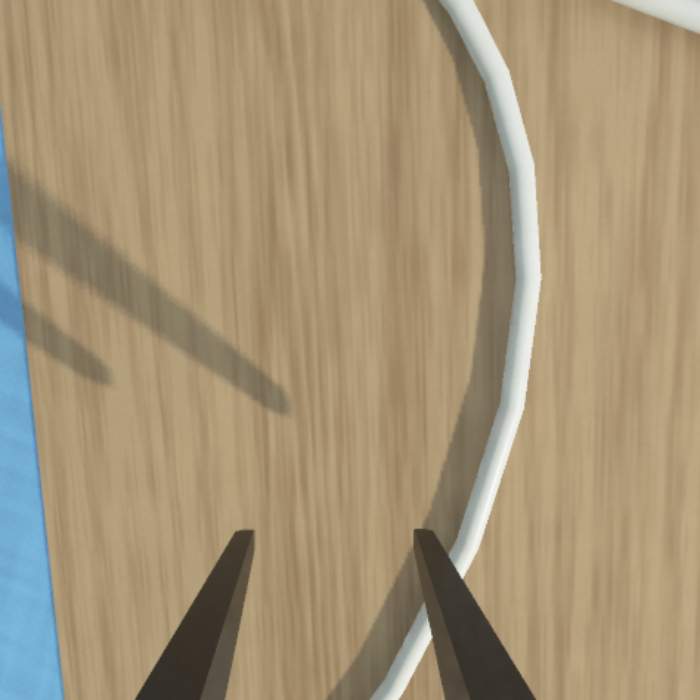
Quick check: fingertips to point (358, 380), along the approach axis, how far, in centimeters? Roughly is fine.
Roughly 2 centimeters.
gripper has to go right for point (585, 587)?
yes
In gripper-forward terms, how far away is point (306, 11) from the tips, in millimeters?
It's 28 millimeters.
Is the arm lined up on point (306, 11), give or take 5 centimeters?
no
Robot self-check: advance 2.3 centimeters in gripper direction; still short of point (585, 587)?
no
